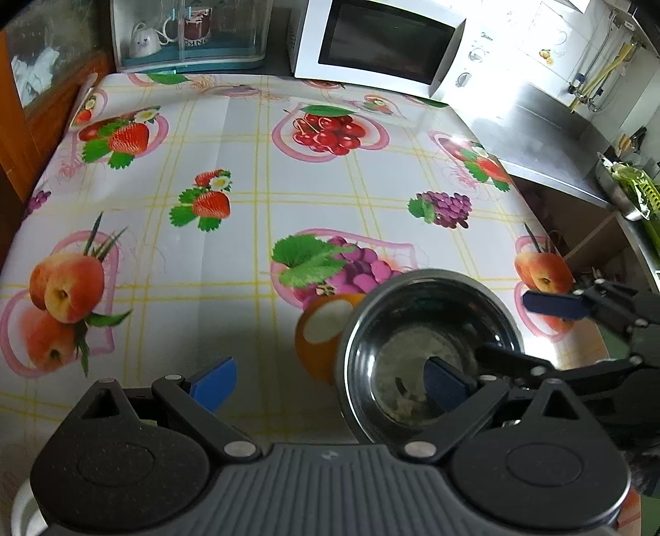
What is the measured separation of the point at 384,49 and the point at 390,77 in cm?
7.4

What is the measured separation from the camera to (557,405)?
0.068 meters

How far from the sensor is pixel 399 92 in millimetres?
595

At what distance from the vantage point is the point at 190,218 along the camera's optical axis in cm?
29.7

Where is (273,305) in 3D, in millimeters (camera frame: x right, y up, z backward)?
(-50, -17, -269)

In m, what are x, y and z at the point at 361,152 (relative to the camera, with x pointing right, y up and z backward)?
(0.045, 0.191, -0.409)

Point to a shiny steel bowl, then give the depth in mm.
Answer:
(417,330), 202 mm

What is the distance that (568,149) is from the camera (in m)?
0.815

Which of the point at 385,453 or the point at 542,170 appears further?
the point at 542,170

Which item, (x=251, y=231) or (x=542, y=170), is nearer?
(x=251, y=231)

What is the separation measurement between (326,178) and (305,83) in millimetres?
325

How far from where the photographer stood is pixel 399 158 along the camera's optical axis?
1.380 ft

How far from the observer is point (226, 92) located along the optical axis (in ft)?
1.429

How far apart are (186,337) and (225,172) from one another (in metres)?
0.208

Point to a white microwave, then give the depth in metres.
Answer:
[383, 41], 0.462 metres

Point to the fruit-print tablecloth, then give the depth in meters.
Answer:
[247,164], 0.352 meters

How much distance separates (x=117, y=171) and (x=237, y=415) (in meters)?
0.332

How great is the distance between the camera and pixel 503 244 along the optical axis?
38.4 cm

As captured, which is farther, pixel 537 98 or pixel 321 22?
pixel 537 98

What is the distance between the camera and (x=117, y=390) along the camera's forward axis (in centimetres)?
7.7

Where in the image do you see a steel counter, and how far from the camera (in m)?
(548, 136), 0.799 m
